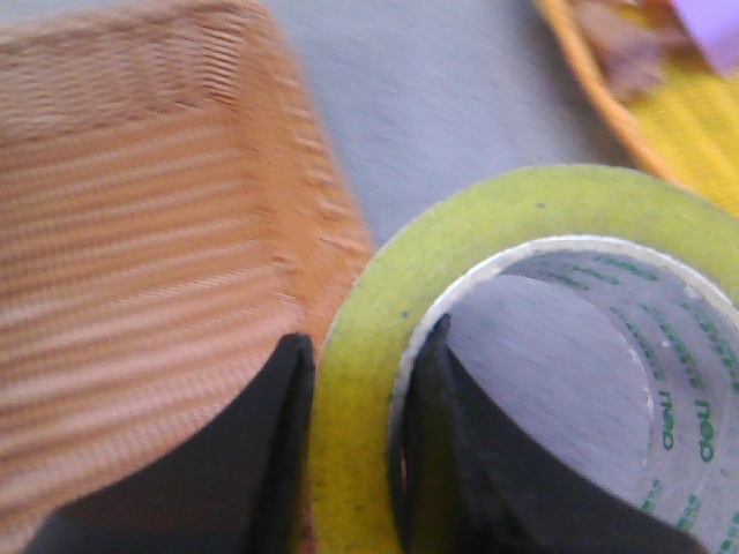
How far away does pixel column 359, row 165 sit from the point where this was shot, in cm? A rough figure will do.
38 centimeters

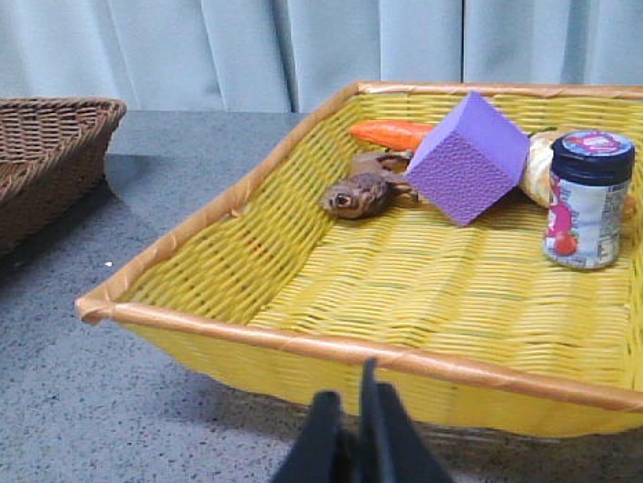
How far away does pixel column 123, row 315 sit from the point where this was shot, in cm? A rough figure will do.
32 centimeters

